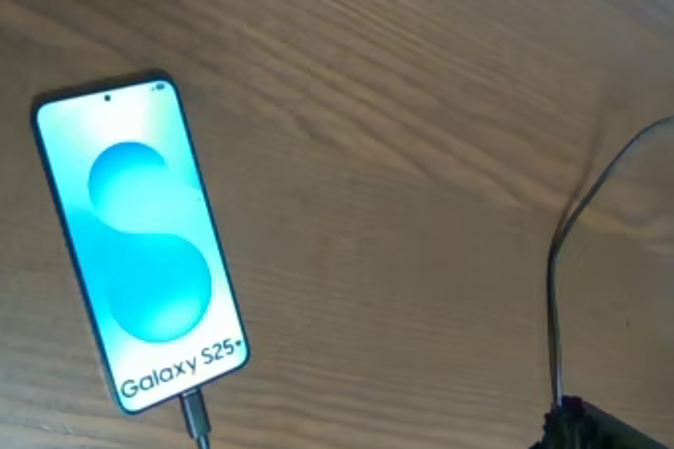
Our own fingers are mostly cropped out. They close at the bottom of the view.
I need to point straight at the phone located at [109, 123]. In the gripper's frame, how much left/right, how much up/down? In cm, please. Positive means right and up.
-6.9, -2.7
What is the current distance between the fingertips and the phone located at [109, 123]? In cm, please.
23.9
